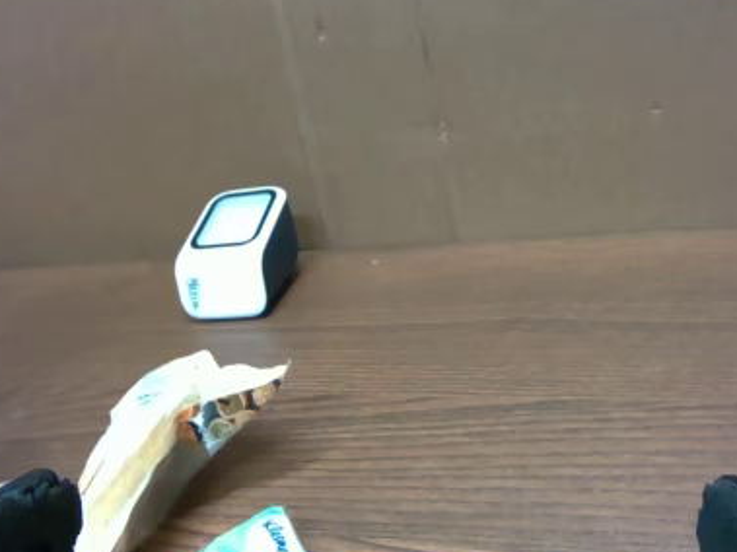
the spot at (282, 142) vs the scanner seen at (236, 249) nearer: the scanner seen at (236, 249)
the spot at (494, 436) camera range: 37.7 centimeters
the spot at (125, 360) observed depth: 56.9 centimeters
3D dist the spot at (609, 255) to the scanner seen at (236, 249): 33.5 centimeters
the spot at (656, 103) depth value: 53.0 centimeters
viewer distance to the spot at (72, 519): 9.8 centimeters
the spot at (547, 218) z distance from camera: 60.9 centimeters
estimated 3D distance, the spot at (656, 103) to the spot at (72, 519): 55.5 centimeters
